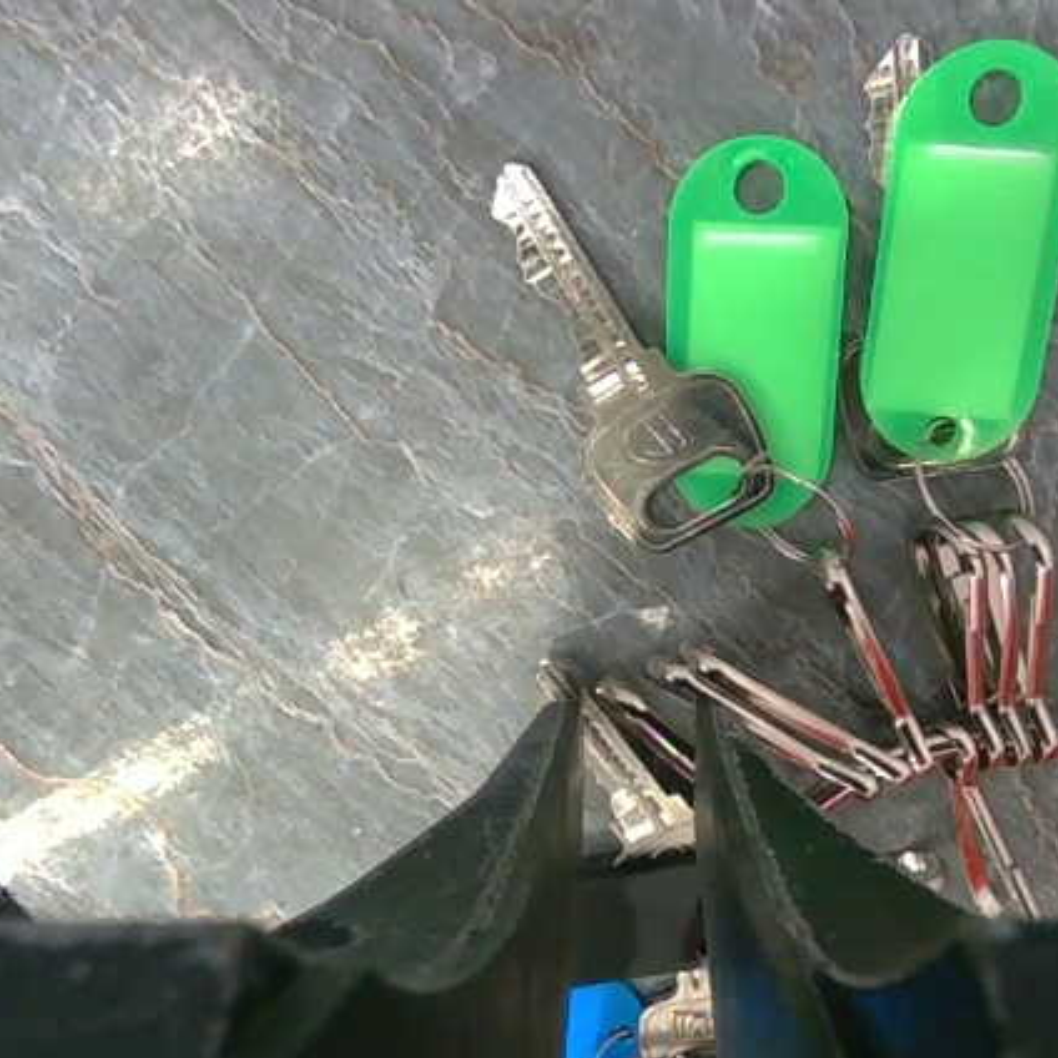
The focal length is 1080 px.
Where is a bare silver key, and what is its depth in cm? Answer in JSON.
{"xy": [674, 417], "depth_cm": 13.9}
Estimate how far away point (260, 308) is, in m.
0.141
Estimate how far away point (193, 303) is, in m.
0.142
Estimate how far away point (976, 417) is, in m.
0.134
